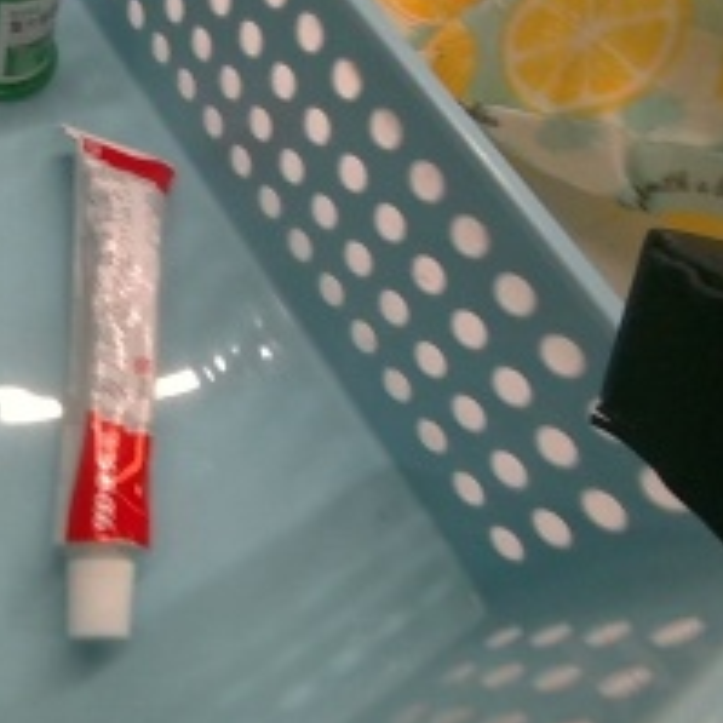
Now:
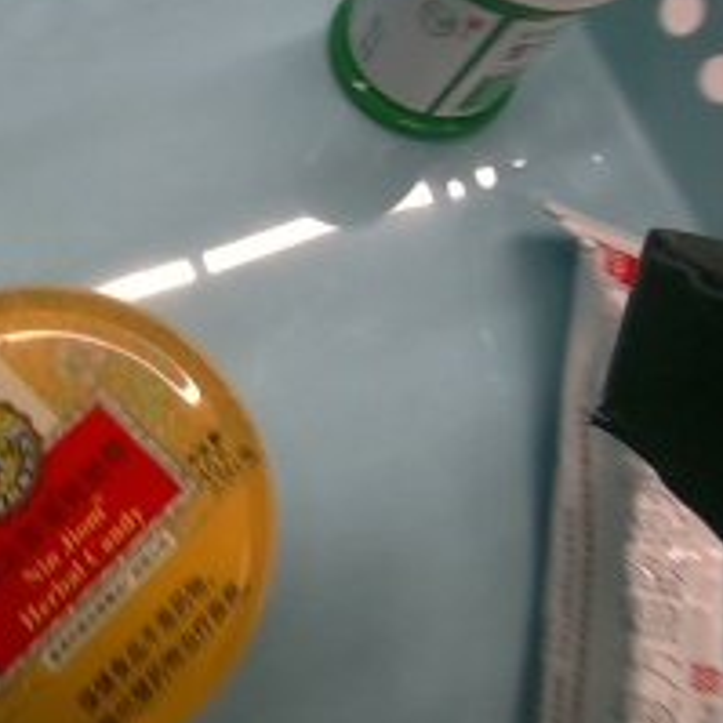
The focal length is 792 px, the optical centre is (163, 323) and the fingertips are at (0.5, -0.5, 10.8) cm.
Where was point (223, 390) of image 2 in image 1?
out of view
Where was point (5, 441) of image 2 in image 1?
out of view
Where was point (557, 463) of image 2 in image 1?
[73, 275]
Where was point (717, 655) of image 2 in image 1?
[148, 352]
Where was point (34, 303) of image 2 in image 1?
out of view
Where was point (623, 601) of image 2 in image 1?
[91, 327]
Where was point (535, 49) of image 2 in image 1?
[31, 25]
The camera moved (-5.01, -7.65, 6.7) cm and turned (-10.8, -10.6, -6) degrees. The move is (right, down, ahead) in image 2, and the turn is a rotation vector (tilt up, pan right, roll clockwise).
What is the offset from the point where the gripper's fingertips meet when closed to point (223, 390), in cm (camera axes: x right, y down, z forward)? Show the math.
Match in image 1: out of view, so can't triangulate
Estimated depth ≈ 12.0 cm
Right of the camera = (x − centre x) × depth ÷ focal length = (223 − 163) × 12.0 ÷ 792 = 0.9 cm
Down from the camera = (y − centre y) × depth ÷ focal length = (390 − 323) × 12.0 ÷ 792 = 1.0 cm
Offset = (right, down, depth) − fingertips = (0.9, 1.0, 12.0) − (0.5, -0.5, 10.8) = (0.4, 1.5, 1.2) cm
Is that point where the fingertips would close? maybe
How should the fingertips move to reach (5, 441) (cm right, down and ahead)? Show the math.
Match in image 1: out of view, so can't triangulate
Estimated depth ≈ 11.6 cm
Right of the camera = (x − centre x) × depth ÷ focal length = (5 − 163) × 11.6 ÷ 792 = -2.3 cm
Down from the camera = (y − centre y) × depth ÷ focal length = (441 − 323) × 11.6 ÷ 792 = 1.7 cm
Offset = (right, down, depth) − fingertips = (-2.3, 1.7, 11.6) − (0.5, -0.5, 10.8) = (-2.8, 2.2, 0.8) cm
Is that point where the fingertips would close? no
